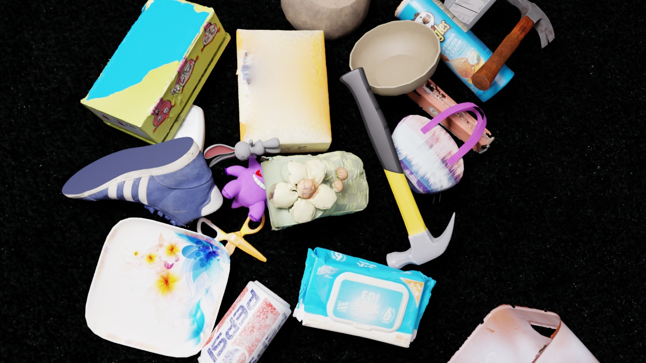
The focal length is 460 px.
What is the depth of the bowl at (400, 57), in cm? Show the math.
Opposite edges: (349, 57), (439, 57)
True span across the view ≈ 15.3 cm
Span in pixels = 439 - 349 = 90 px
Depth = focal length · true span / span in pixels = 460 · 15.3 / 90 = 78.2 cm
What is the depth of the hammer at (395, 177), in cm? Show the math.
Opposite edges: (361, 68), (411, 263)
True span across the view ≈ 31.6 cm
Span in pixels = √((411 - 361)² + (263 - 68)²) = 201 px
Depth = focal length · true span / span in pixels = 460 · 31.6 / 201 = 72.3 cm
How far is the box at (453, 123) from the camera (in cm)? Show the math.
Opposite edges: (418, 87), (489, 147)
True span across the view ≈ 16.4 cm
Span in pixels = √((489 - 418)² + (147 - 87)²) = 93 px
Depth = focal length · true span / span in pixels = 460 · 16.4 / 93 = 81.1 cm
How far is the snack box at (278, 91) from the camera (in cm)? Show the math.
Opposite edges: (284, 30), (284, 153)
True span across the view ≈ 20.0 cm
Span in pixels = 153 - 30 = 123 px
Depth = focal length · true span / span in pixels = 460 · 20.0 / 123 = 74.8 cm
